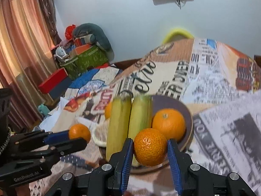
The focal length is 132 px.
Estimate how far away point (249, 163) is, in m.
0.158
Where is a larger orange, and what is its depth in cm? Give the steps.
Position in the image: (168, 124)
Opposite edges: (156, 112), (184, 134)
Apparent size = sqrt((184 - 156)^2 + (134 - 112)^2) = 36 px
Real size: about 6.0 cm
Distance = focal length * real size / apparent size = 132 * 6.0 / 36 = 22.0 cm
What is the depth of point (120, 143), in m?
0.197
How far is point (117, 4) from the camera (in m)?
1.114
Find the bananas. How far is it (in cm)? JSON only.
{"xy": [129, 123], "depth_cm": 20.8}
